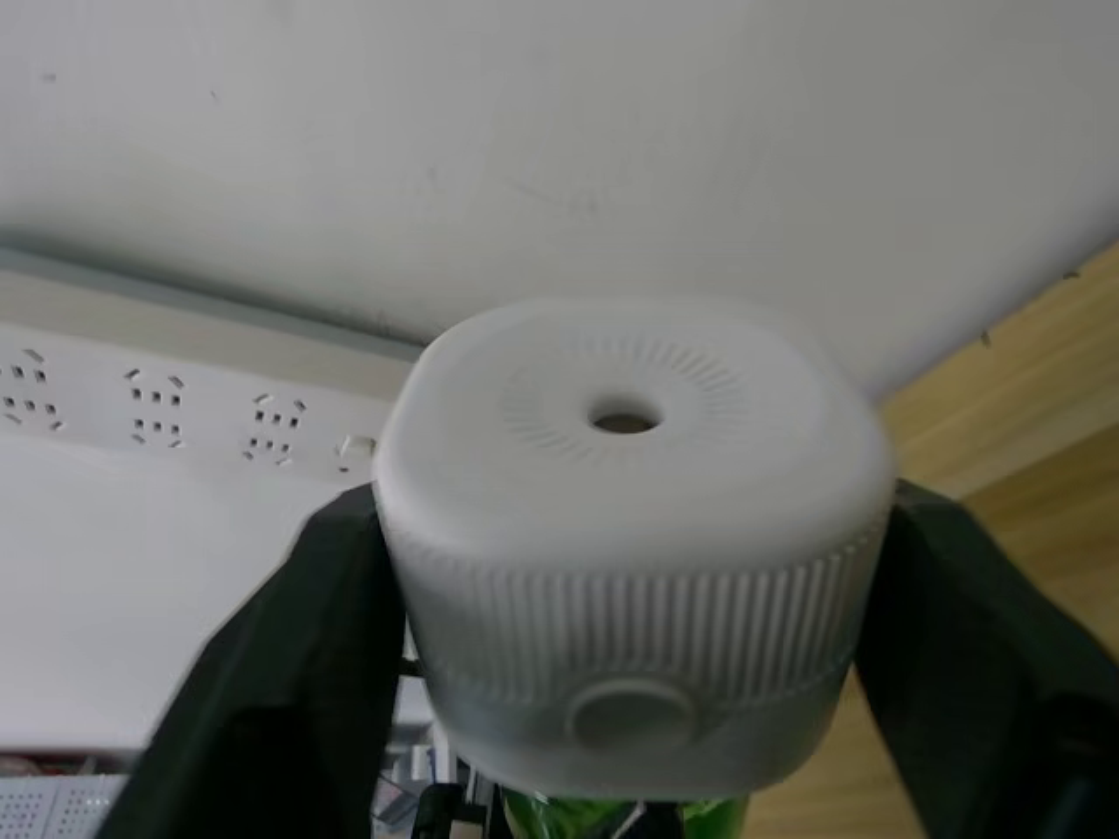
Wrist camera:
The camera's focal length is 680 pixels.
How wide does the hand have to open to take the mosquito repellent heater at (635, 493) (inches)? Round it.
Approx. 2 in
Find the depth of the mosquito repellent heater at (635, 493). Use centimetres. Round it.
Approx. 7 cm
